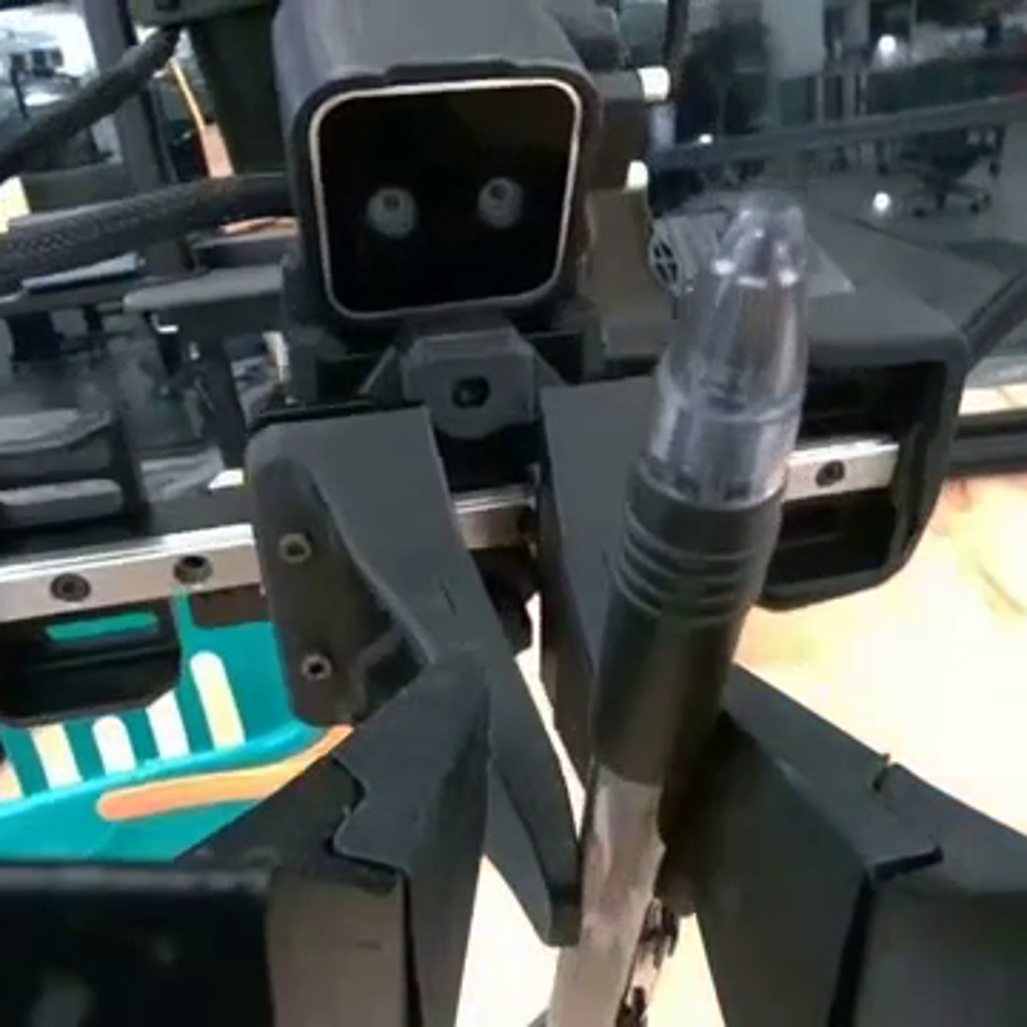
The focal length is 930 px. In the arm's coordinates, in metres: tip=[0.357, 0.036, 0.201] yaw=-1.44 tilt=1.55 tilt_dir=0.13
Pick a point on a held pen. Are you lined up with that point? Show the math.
Held pen: pixel (703, 514)
Spot straight below the gripper: (599, 833)
Error right in the image ≈ 0.010 m
Error up in the image ≈ -0.030 m (as if seen from straight overhead; perspective puts the point's pixel above the landing spot)
Image right, in the arm's axes = (cos(yaw), sin(yaw)) = (cos(-1.44), sin(-1.44)) = (0.130, -0.991)
Image up, in the arm's axes = (-sin(yaw), cos(yaw)) = (0.991, 0.130)
Move = error right × image right + error up × image up = 0.010 × (0.130, -0.991) + (-0.030) × (0.991, 0.130) = (-0.028, -0.014) m
New position = tip + move = (0.357, 0.036) + (-0.028, -0.014) = (0.329, 0.022) m
Distance to move = √((-0.028)² + (-0.014)²) = 0.031 m
Lined up (within 0.02 m)? 0.031 ≥ 0.02, so no
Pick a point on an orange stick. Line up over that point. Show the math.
Orange stick: pixel (218, 785)
Spot straight below the gripper: (599, 833)
Error right in the image ≈ -0.115 m
Error up in the image ≈ 0.145 m
Image right, in the arm's axes = (cos(yaw), sin(yaw)) = (cos(-1.44), sin(-1.44)) = (0.130, -0.991)
Image up, in the arm's axes = (-sin(yaw), cos(yaw)) = (0.991, 0.130)
Move = error right × image right + error up × image up = -0.115 × (0.130, -0.991) + 0.145 × (0.991, 0.130) = (0.129, 0.133) m
New position = tip + move = (0.357, 0.036) + (0.129, 0.133) = (0.486, 0.169) m
Distance to move = √(0.129² + 0.133²) = 0.185 m
Already lined up (within 0.02 m)? 0.185 ≥ 0.02, so no
